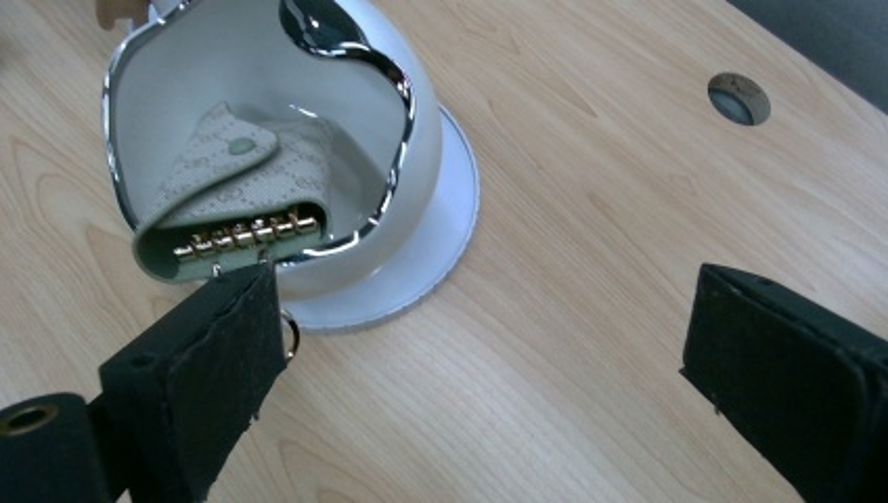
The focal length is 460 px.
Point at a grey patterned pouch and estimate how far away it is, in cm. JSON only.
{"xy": [239, 208], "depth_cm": 15.0}
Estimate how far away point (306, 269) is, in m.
0.16
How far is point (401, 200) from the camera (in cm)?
16.2
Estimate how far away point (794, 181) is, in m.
0.31
